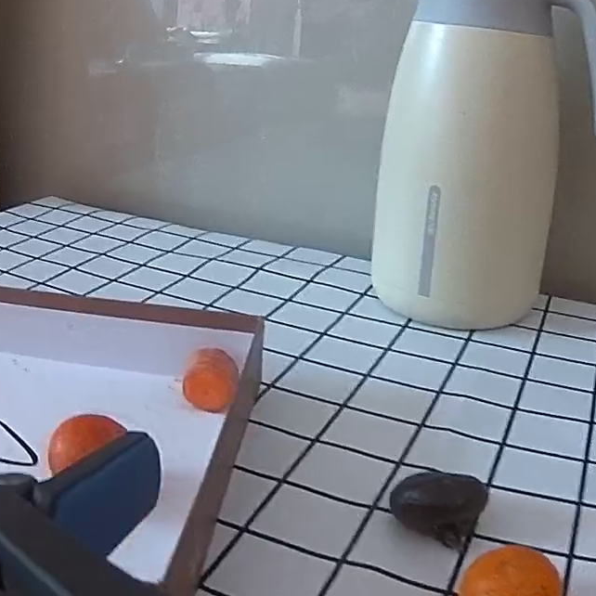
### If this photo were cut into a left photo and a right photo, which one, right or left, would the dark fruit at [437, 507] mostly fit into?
right

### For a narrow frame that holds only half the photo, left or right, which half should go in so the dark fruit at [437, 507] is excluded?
left

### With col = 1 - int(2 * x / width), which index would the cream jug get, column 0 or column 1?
column 0

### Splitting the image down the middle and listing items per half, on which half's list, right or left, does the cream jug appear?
right

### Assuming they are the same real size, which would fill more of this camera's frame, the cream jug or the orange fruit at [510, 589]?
the orange fruit

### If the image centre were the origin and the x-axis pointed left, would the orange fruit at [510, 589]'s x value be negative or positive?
negative

